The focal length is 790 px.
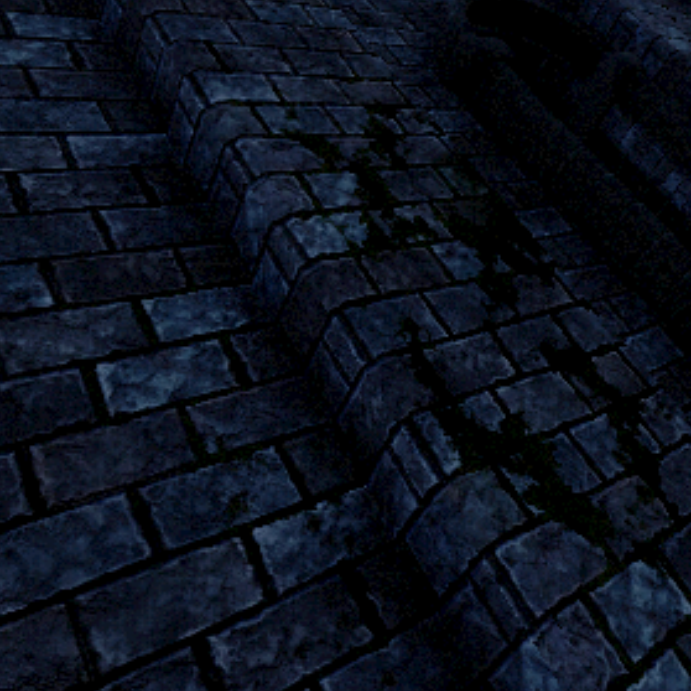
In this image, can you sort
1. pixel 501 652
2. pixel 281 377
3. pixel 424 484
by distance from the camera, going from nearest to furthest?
1. pixel 501 652
2. pixel 424 484
3. pixel 281 377

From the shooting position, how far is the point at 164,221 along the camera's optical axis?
2.66 m

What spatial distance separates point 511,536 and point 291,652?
535 millimetres

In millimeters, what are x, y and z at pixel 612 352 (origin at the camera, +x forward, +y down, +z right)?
(2518, 22, 874)

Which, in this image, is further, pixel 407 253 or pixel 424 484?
pixel 407 253

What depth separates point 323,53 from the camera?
3174mm

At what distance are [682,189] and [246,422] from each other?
3.20 metres

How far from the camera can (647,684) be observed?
1798mm

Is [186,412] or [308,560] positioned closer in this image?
[308,560]

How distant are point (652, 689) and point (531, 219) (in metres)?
2.10

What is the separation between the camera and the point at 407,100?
3161 mm

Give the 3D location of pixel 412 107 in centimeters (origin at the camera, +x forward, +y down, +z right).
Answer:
(313, -98, 27)

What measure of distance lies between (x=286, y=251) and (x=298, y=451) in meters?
0.57

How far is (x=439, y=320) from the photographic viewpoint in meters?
2.34

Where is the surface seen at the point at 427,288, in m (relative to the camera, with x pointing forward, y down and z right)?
(2.41, -0.18, 0.26)

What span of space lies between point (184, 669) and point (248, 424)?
61cm

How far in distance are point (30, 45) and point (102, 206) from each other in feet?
2.90

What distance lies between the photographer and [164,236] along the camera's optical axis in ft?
8.59

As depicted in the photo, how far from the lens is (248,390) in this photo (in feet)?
7.69

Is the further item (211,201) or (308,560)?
(211,201)

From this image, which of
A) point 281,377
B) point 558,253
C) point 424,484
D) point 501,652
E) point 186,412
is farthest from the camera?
point 558,253

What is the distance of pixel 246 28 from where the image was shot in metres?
3.09

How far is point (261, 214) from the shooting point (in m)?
2.48
